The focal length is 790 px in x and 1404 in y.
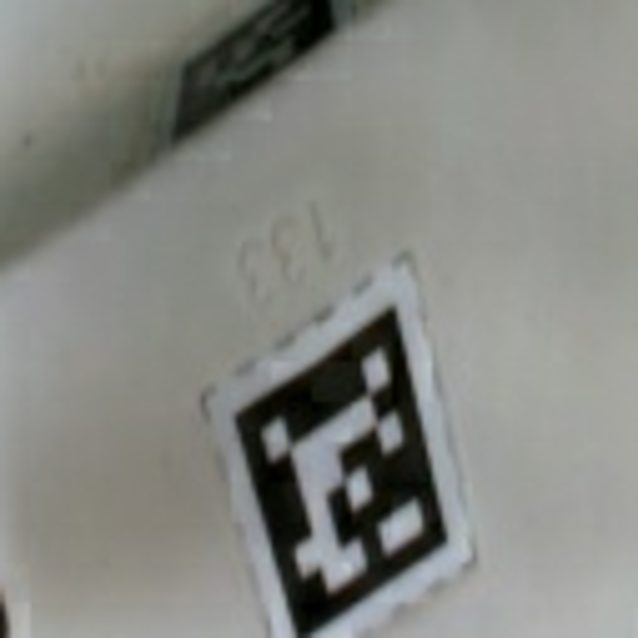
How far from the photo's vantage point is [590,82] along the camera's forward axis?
3.30 inches

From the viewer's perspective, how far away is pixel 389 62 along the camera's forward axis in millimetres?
81

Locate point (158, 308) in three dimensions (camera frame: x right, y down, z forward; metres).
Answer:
(-0.017, -0.001, 0.086)

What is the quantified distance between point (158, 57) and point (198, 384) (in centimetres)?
3.5

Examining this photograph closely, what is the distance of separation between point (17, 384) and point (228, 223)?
25mm

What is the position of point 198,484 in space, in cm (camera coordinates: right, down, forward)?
(-1.4, 1.1, 9.2)

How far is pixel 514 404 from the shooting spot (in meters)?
0.093

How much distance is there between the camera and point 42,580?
0.093 meters

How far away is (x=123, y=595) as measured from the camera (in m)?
0.095

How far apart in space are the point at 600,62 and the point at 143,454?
5.6 cm

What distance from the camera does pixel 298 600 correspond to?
0.319 ft

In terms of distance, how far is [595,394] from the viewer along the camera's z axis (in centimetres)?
9.4

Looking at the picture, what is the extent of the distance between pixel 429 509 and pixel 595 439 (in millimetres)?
21

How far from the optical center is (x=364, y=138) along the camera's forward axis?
0.273ft

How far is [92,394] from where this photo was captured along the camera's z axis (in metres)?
0.088

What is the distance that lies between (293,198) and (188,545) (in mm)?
27

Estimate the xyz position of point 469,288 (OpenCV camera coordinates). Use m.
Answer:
(0.017, -0.002, 0.089)
